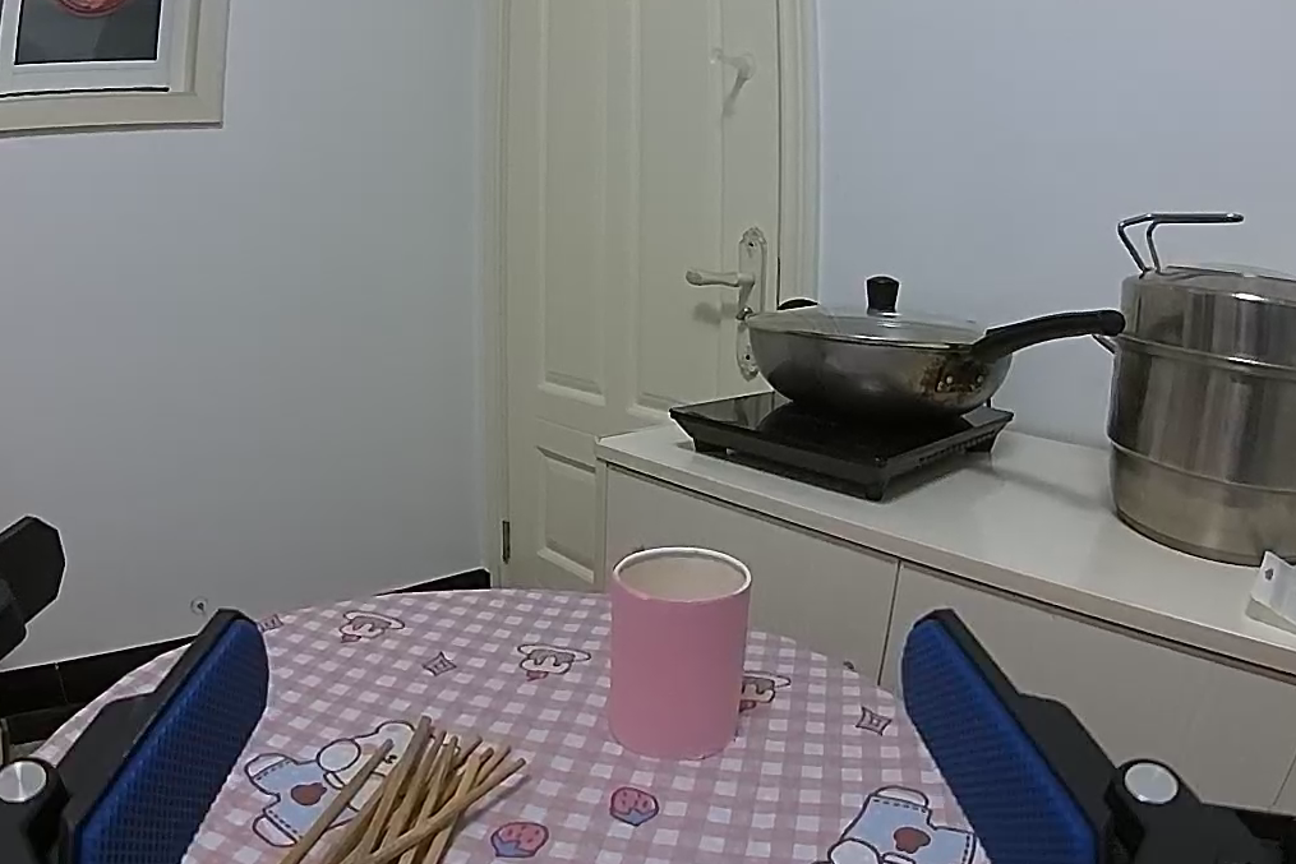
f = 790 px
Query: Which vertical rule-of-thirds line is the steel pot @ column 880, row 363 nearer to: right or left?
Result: right
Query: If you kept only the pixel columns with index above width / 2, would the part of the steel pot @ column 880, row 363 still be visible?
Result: yes
